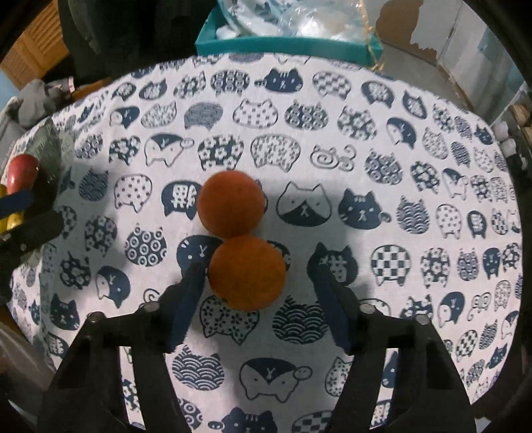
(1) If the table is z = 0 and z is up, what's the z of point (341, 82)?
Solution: 0.8 inches.
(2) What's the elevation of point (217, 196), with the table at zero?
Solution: 1.4 inches.
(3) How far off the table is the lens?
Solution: 5.8 inches.
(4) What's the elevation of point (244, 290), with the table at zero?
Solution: 1.5 inches.
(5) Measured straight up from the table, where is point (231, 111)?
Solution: 0.0 inches.
